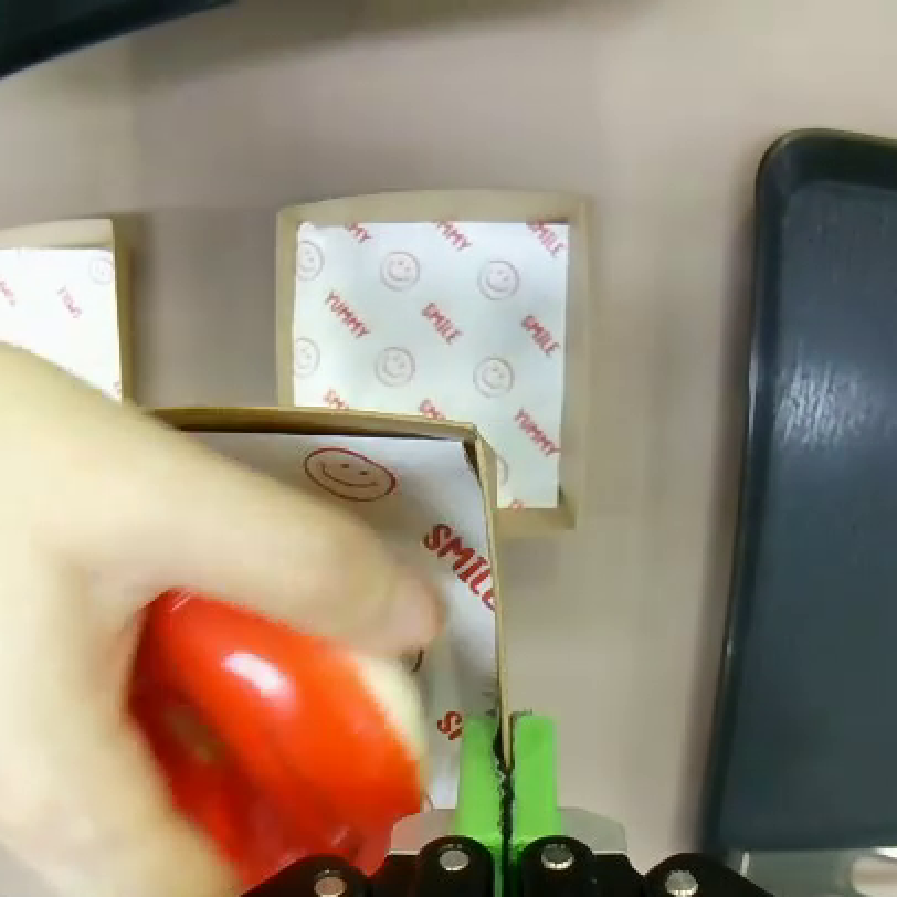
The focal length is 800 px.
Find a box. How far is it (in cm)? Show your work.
Pixel: (434, 374)
Edge pixels: (276, 357), (585, 365)
Size in pixels = √((585 − 276)² + (365 − 357)²) = 309 px
Real size ≈ 14.0 cm
Depth = focal length × real size / size in pixels = 800 × 14.0 / 309 = 36.2 cm
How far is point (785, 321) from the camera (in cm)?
33.5
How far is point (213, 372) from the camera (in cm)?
36.8
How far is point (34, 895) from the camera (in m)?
0.493
